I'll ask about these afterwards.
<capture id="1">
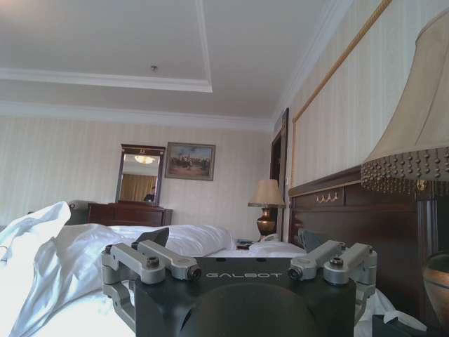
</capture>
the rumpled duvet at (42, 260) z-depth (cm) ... 89
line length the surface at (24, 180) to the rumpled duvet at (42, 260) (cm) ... 462
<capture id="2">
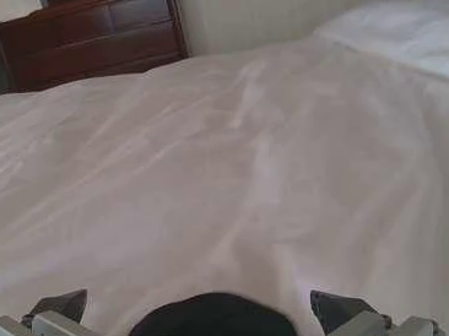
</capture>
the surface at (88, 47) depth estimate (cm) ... 294
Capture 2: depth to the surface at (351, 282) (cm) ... 34
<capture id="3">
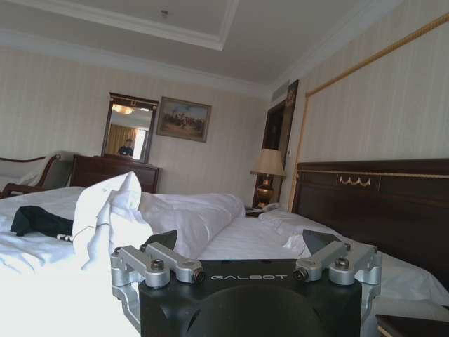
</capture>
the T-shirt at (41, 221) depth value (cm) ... 107
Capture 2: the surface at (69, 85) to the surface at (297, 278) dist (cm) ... 122
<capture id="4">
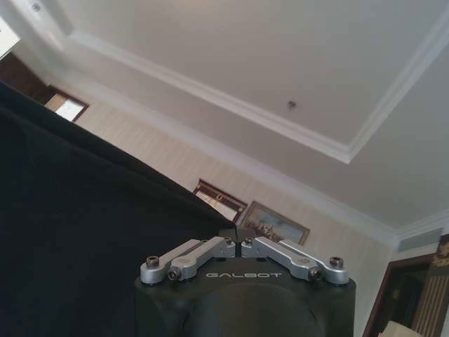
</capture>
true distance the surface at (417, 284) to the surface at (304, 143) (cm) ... 185
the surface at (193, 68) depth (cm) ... 300
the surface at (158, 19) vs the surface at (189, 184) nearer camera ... surface at (158, 19)
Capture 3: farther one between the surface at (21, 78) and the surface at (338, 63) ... surface at (21, 78)
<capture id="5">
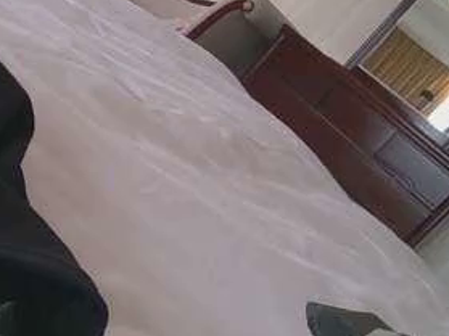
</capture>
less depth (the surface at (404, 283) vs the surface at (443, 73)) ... surface at (404, 283)
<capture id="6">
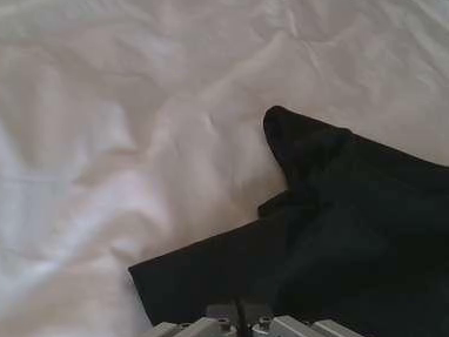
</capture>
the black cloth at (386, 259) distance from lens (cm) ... 31
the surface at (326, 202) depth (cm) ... 31
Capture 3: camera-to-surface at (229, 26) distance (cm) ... 297
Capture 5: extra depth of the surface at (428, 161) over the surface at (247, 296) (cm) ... 247
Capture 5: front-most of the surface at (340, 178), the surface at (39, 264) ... surface at (39, 264)
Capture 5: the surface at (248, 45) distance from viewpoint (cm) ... 329
